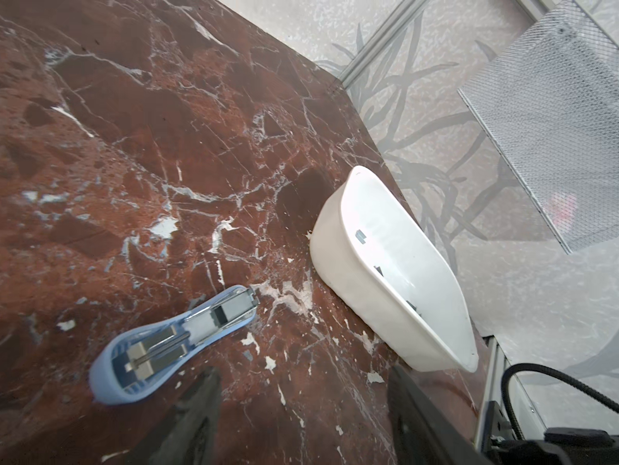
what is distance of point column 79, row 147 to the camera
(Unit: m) 0.173 m.
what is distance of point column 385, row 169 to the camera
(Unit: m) 0.627 m.
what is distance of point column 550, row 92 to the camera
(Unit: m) 0.493 m.
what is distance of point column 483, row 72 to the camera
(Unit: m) 0.508 m.
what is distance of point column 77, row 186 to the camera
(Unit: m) 0.162 m.
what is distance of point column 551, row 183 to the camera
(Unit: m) 0.462 m.
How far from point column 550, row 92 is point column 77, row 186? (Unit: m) 0.713 m.
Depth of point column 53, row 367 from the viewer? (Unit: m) 0.122 m.
